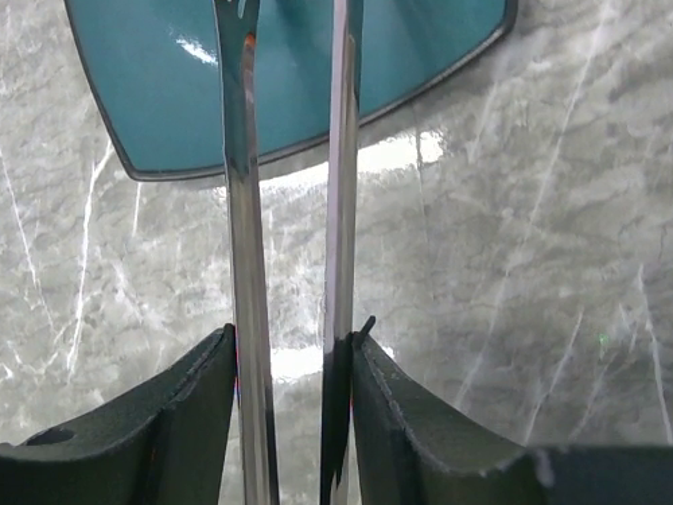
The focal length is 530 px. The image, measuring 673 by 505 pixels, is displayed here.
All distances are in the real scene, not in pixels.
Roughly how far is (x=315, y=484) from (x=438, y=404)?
0.17 metres

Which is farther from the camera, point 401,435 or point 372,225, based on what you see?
point 372,225

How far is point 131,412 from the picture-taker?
0.277 ft

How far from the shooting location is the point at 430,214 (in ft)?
0.71

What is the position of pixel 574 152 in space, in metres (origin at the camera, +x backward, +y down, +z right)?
(-0.200, -0.037, 0.088)

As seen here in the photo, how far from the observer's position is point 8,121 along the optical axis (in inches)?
10.99

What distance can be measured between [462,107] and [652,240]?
0.09 m

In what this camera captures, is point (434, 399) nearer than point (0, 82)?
Yes

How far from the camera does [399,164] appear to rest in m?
0.22

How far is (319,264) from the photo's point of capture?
0.759ft

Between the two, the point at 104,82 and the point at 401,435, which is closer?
the point at 401,435

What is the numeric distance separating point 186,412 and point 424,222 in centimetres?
14.7

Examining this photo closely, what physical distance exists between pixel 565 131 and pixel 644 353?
0.285 feet

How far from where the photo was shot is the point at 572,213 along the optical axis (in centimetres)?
20.1

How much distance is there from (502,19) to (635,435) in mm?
158

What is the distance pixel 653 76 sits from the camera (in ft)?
0.63

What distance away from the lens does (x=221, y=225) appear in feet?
0.80

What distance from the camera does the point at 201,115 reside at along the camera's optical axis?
0.22 m

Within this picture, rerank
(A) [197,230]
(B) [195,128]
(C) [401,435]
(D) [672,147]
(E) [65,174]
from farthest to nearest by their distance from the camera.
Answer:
(E) [65,174] → (A) [197,230] → (B) [195,128] → (D) [672,147] → (C) [401,435]

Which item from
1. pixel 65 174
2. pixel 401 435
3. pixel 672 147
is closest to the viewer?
pixel 401 435

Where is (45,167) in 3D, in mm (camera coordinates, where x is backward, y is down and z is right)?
(-274, -45, -154)

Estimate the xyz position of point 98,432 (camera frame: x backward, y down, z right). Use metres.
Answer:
(-0.074, 0.026, -0.035)
